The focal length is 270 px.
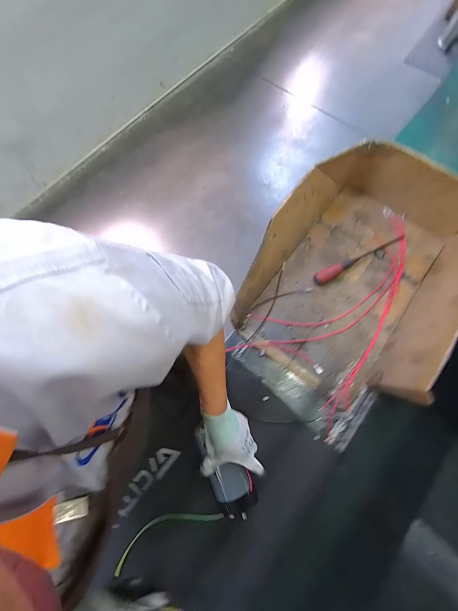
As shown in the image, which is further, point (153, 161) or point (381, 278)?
point (153, 161)

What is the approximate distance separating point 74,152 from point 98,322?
6.320 ft

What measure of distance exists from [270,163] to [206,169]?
402 mm

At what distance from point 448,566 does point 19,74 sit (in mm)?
2080

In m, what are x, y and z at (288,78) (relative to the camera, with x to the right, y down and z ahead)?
(0.430, -1.636, 1.960)

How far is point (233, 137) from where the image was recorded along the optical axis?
1.779 meters

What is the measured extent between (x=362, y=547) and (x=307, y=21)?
2.858 meters

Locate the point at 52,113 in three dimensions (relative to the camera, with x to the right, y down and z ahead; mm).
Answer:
(-900, -980, 1386)

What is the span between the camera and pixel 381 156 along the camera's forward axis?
2.143ft

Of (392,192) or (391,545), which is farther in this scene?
(392,192)

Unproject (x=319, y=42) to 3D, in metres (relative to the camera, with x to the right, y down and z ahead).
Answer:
(0.638, -1.856, 1.920)

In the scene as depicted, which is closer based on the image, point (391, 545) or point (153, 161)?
point (391, 545)

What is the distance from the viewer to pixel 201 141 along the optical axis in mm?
1765

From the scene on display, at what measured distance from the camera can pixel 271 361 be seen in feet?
2.067

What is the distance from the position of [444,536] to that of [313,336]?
0.446 meters

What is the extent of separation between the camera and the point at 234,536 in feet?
1.652

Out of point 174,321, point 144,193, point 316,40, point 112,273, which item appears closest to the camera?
point 112,273

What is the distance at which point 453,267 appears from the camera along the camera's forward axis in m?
0.619

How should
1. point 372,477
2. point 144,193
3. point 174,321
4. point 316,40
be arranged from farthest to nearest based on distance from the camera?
point 316,40 > point 144,193 > point 372,477 > point 174,321

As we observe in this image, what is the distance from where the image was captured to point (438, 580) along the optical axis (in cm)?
48.7

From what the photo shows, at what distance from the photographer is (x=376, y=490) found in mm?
534

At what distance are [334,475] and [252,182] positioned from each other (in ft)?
5.182

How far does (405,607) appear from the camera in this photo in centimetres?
47.5
